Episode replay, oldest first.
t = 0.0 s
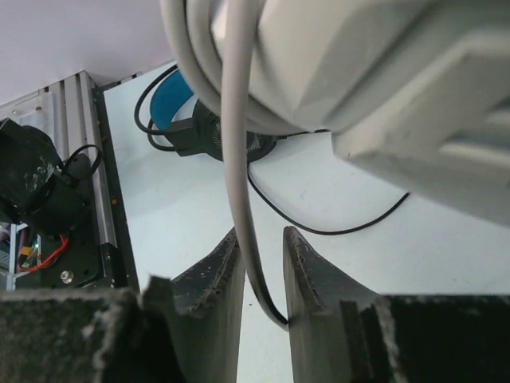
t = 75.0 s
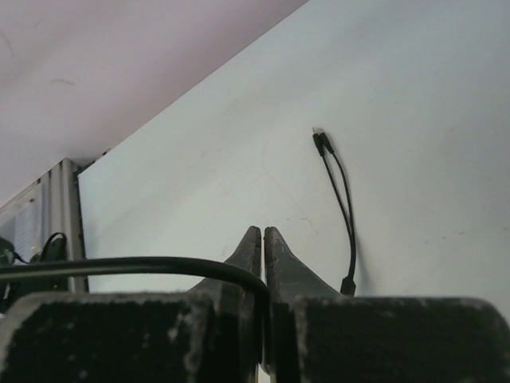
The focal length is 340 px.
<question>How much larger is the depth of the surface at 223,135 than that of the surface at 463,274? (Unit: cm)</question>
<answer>23.6</answer>
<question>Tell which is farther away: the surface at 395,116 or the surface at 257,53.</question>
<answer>surface at 257,53</answer>
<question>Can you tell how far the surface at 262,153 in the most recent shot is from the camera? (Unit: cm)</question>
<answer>46.8</answer>
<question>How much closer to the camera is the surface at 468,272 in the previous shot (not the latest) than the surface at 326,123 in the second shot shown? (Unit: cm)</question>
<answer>13.3</answer>
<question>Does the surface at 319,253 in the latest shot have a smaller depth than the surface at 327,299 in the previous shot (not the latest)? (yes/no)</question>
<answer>no</answer>
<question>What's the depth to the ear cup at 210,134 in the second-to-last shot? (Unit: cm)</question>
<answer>37.8</answer>
